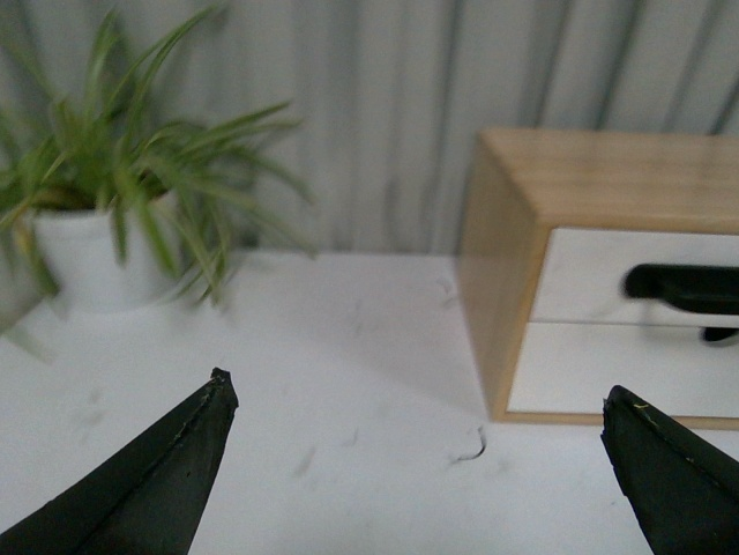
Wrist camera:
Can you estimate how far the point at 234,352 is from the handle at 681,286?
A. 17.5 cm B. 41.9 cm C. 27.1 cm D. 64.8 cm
B. 41.9 cm

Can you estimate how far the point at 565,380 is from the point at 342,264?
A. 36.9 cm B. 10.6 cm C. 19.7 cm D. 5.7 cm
A. 36.9 cm

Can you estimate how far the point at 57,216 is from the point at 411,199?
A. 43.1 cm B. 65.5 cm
A. 43.1 cm

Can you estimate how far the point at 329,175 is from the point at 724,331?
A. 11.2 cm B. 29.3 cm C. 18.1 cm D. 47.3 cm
D. 47.3 cm

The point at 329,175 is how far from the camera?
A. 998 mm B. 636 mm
B. 636 mm

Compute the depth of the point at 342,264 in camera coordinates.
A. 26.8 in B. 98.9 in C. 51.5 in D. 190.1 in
A. 26.8 in

